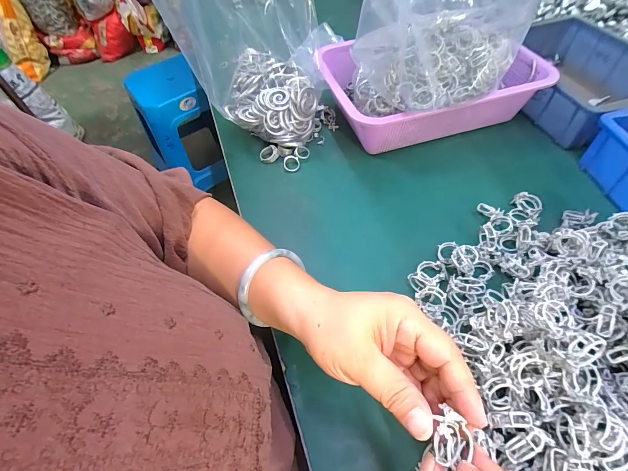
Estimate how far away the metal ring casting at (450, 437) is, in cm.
18.2
